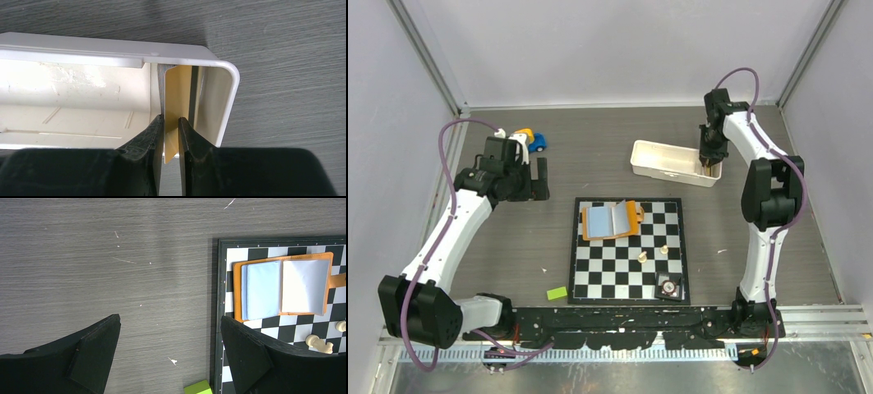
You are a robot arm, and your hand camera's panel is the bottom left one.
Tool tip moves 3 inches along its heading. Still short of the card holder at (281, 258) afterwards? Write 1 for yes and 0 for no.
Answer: 1
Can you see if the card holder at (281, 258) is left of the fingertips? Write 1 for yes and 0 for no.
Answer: 0
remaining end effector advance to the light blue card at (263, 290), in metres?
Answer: 0.11 metres
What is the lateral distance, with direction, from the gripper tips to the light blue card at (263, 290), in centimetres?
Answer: 15 centimetres to the right
